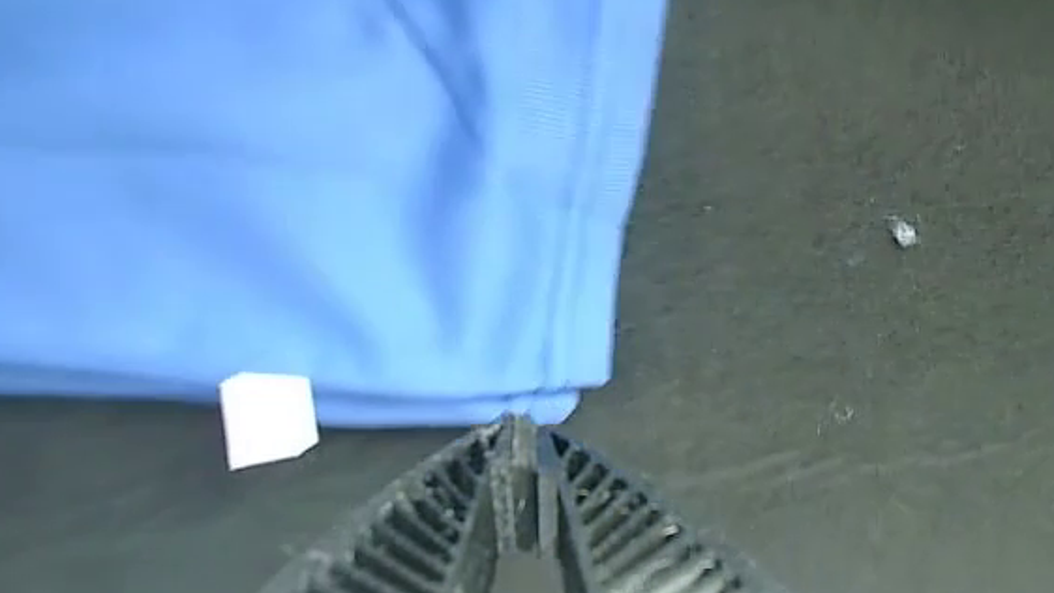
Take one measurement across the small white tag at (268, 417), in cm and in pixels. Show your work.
Actual span ≈ 2.0 cm
Edges: (263, 373), (274, 461)
Span in the image = √((274 - 263)² + (461 - 373)²) = 89 px
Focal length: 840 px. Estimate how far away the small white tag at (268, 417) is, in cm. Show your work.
Depth = focal length × actual span / span in the image = 840 × 2.0 / 89 = 18.9 cm
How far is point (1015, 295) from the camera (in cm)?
26.5
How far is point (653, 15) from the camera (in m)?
0.211
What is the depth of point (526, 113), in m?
0.206
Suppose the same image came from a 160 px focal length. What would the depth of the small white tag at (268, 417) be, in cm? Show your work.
Depth = focal length × actual span / span in the image = 160 × 2.0 / 89 = 3.6 cm
